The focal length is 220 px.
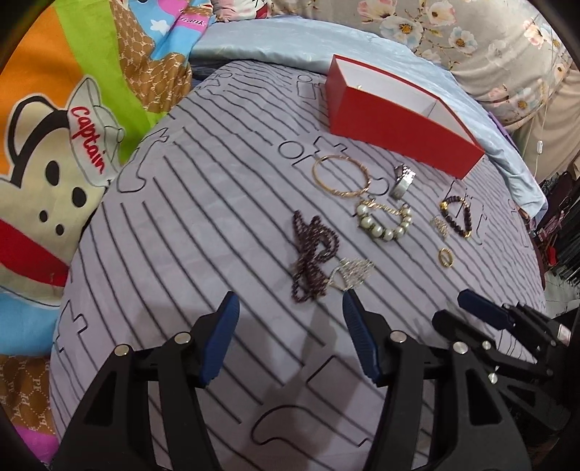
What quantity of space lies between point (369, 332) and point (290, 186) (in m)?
0.139

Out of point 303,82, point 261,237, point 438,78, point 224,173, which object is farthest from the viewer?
point 438,78

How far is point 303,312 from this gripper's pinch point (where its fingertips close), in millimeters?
21

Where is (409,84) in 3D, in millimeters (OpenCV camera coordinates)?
(220, -279, 296)

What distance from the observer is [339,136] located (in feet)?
0.796

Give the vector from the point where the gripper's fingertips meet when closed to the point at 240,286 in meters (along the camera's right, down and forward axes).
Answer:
(-0.032, -0.002, 0.010)

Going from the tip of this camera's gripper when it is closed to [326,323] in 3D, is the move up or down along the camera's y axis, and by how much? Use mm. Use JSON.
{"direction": "down", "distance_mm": 24}

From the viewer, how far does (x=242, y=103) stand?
24.4 cm

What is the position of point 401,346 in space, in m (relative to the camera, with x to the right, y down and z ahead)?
(0.041, 0.041, 0.067)

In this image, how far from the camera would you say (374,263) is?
16.7cm

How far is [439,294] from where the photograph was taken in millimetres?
162

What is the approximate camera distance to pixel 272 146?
0.682 ft

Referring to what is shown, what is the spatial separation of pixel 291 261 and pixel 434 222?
166mm

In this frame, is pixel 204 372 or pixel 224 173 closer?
pixel 204 372

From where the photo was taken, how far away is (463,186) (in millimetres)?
255

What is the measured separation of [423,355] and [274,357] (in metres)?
0.090

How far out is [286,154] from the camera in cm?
20.6

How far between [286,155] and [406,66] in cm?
77.4

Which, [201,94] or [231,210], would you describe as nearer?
[231,210]

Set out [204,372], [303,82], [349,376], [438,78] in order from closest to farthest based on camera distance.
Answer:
[204,372], [349,376], [303,82], [438,78]

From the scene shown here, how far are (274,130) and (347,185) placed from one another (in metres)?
0.098

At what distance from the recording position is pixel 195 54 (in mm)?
319

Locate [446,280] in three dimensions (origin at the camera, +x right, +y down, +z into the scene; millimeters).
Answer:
(150, 43, 171)

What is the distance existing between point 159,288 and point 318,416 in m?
0.133

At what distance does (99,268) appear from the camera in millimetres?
121

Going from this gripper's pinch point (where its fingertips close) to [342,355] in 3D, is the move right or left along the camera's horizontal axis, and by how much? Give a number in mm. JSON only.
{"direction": "right", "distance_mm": 34}

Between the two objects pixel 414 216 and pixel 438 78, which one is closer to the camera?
pixel 414 216
